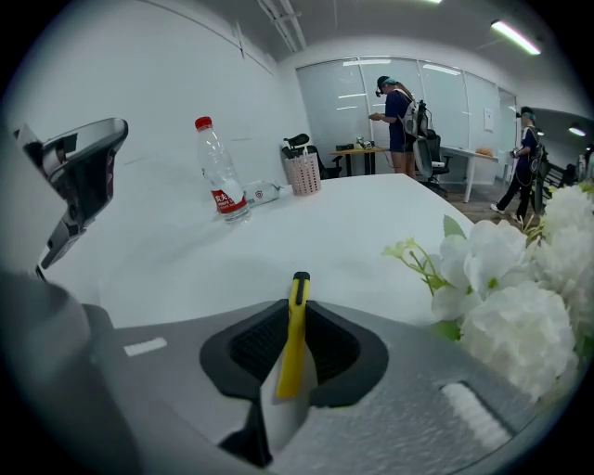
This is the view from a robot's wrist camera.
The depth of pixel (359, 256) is 14.2 cm.
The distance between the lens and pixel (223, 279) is 15.8 cm.
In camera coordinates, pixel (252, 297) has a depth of 12.8 cm.
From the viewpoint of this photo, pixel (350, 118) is 188.2 cm away.
